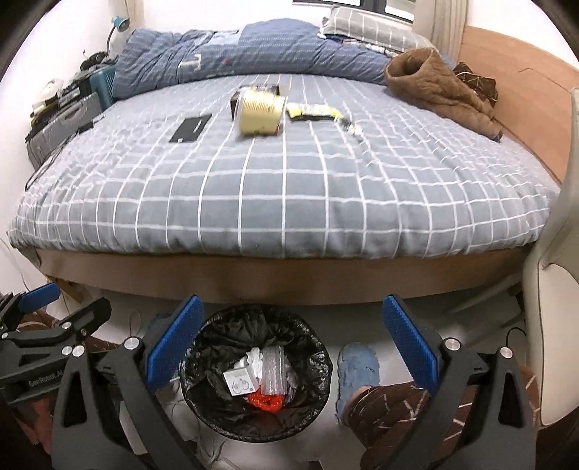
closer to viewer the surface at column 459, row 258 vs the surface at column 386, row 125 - the surface at column 459, row 258
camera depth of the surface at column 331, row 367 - 35.9 centimetres
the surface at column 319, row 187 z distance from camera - 25.7 centimetres
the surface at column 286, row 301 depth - 41.6 centimetres
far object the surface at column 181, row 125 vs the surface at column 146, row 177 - the surface at column 181, row 125
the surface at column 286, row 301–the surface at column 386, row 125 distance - 42.5 centimetres
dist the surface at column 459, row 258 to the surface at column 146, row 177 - 53.8 centimetres
